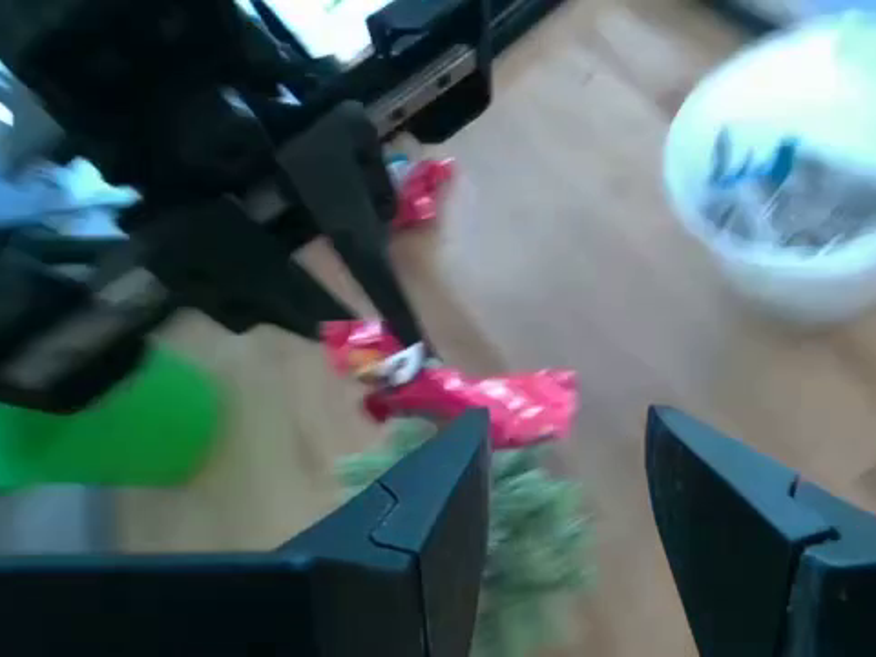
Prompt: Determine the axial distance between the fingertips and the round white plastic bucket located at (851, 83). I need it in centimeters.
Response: 26.7 centimeters

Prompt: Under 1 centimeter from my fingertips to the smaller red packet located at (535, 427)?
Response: no

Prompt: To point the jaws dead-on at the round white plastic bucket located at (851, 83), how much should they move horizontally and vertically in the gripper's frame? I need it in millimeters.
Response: right by 177 millimeters, then up by 69 millimeters

